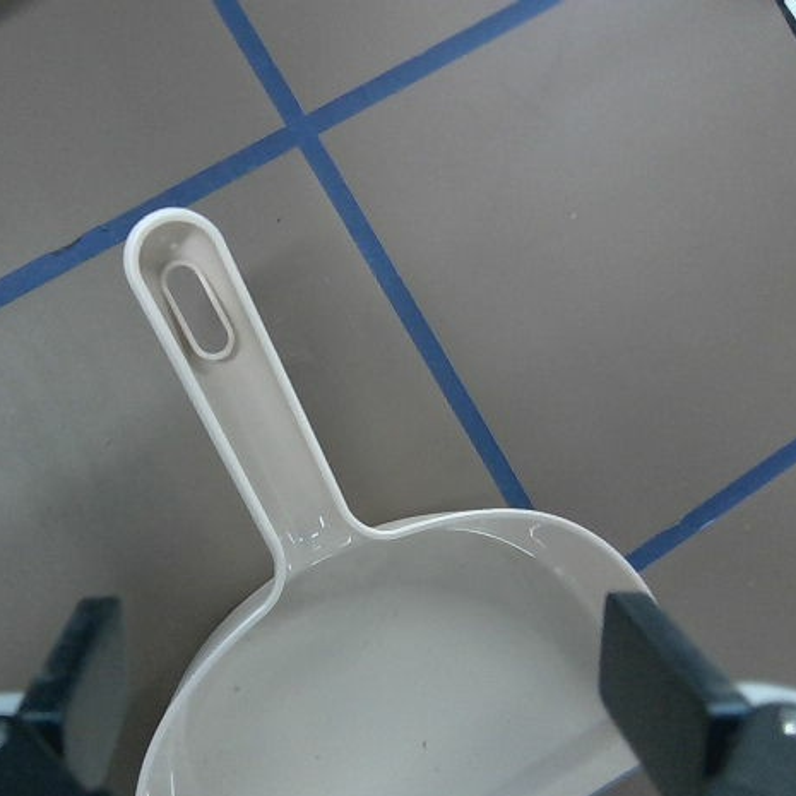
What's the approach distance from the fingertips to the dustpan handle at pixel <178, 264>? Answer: Approx. 17.1cm.
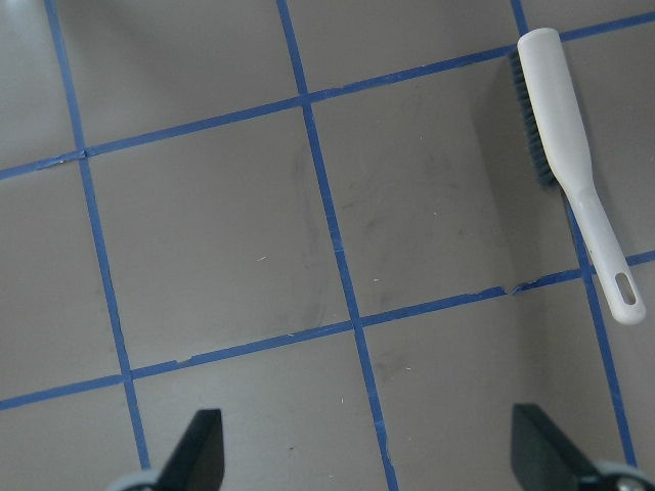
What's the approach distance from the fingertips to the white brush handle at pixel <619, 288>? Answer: Approx. 24.8cm.
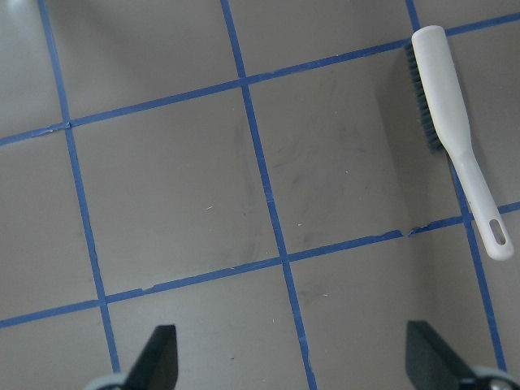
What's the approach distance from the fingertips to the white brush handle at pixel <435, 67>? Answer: Approx. 29.5cm.
